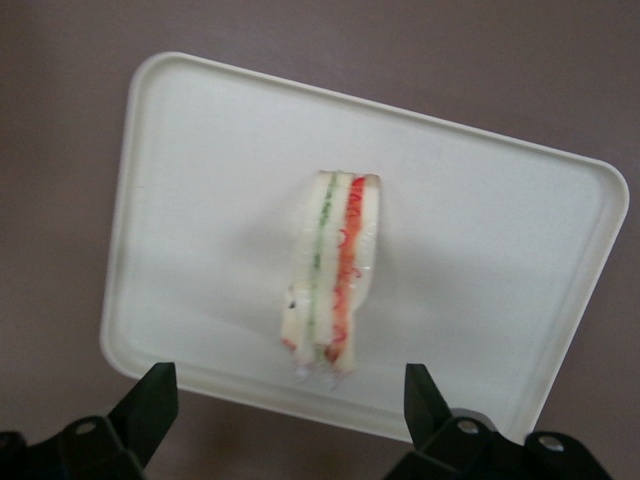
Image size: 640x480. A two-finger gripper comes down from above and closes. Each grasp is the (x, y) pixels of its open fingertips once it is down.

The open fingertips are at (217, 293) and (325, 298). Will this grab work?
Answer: No

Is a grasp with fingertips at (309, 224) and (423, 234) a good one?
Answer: No

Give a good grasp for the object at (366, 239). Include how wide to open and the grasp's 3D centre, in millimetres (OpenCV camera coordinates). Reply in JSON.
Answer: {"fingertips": [[279, 270], [380, 285]], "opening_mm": 80, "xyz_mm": [5, 26, 303]}

